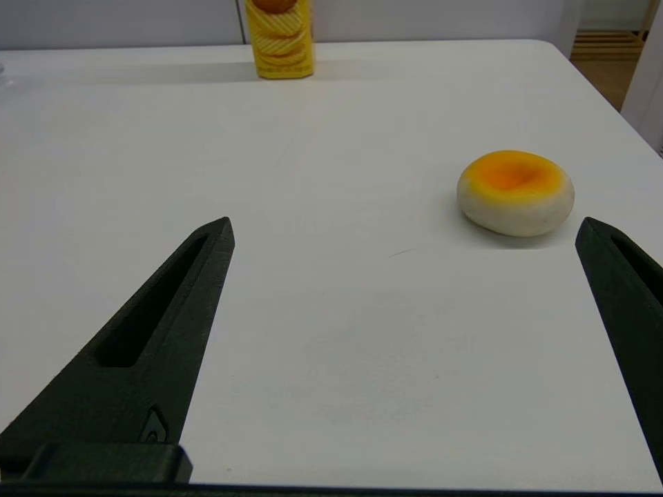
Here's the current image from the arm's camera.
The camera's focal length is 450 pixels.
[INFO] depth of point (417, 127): 421 millimeters
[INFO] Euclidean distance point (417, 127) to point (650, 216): 209 millimeters
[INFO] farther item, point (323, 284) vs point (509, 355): Point (323, 284)
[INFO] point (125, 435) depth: 75 millimeters
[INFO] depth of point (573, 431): 214 millimeters
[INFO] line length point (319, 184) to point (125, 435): 302 millimeters
